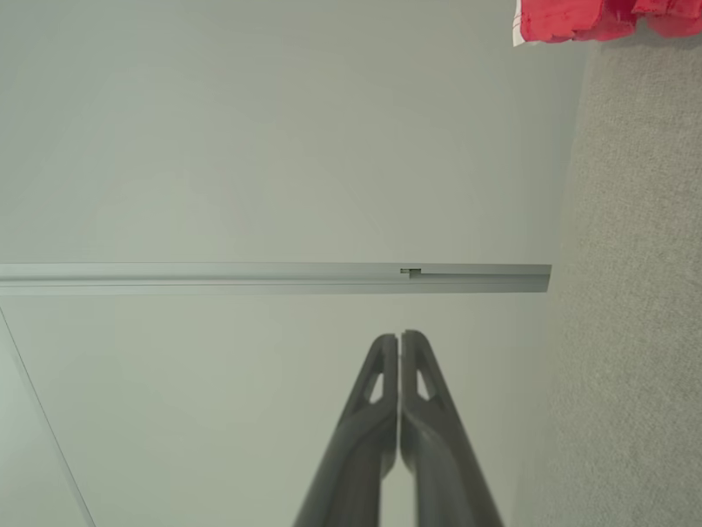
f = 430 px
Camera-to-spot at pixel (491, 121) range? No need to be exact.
65 centimetres
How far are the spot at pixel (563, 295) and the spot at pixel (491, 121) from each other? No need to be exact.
38 centimetres
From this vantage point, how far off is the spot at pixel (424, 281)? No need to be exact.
75 centimetres
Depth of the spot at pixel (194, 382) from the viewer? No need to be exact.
86 centimetres
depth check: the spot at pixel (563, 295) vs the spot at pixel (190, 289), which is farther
the spot at pixel (190, 289)
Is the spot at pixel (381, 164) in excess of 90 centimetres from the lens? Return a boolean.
false
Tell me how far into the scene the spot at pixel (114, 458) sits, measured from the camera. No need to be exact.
95 centimetres
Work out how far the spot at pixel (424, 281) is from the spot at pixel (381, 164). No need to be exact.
21 centimetres
